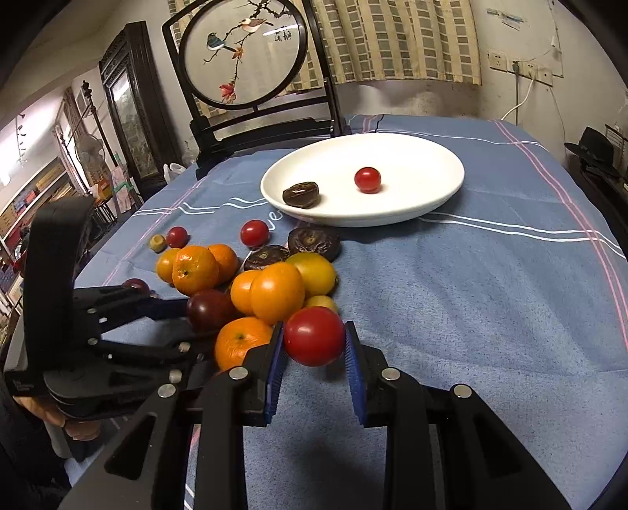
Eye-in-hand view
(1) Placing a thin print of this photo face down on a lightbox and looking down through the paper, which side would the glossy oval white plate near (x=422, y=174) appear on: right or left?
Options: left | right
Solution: left
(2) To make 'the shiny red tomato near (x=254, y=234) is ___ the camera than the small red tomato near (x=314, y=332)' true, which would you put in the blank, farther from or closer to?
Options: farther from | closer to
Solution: farther from
